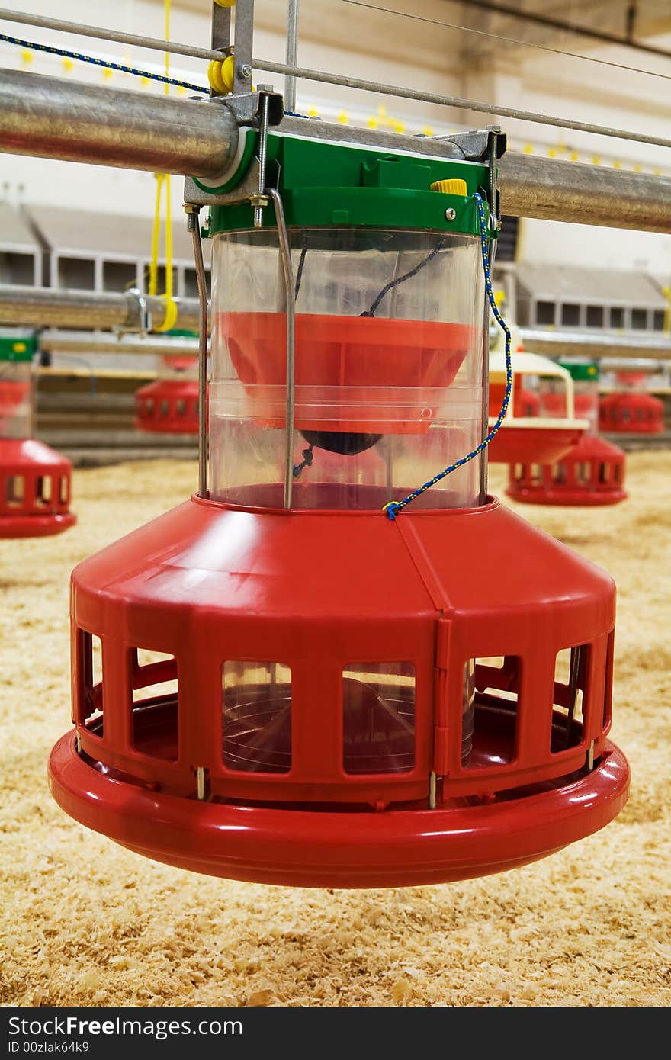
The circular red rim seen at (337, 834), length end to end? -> Somewhere around 33.4 cm.
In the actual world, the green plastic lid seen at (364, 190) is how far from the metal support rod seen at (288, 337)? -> Straight line: 10.2 cm.
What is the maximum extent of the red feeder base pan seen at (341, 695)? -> 32.6 cm end to end.
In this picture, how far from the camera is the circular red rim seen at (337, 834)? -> Roughly 96.5 cm from the viewpoint.
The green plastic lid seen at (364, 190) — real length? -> close to 17.3 cm
